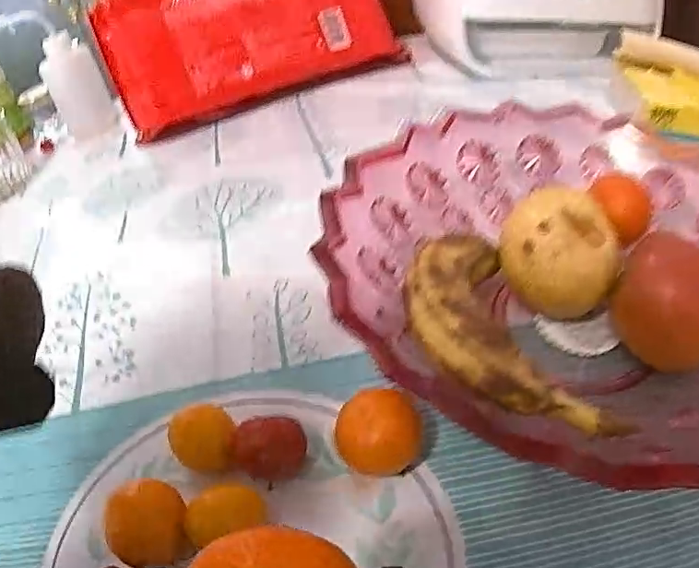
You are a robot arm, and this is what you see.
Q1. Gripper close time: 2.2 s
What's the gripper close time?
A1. 2.2 s

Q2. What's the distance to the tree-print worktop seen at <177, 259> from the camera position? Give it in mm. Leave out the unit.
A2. 386

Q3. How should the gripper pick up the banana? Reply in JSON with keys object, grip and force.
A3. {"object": "banana", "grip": "close across the middle of the curve", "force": "light, the fruit looks soft and bruises easily"}

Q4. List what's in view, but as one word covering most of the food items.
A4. Fruit

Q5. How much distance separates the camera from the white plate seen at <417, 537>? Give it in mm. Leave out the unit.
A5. 224

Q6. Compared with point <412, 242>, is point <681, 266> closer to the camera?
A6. yes

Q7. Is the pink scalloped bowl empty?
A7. No, it has fruit in it.

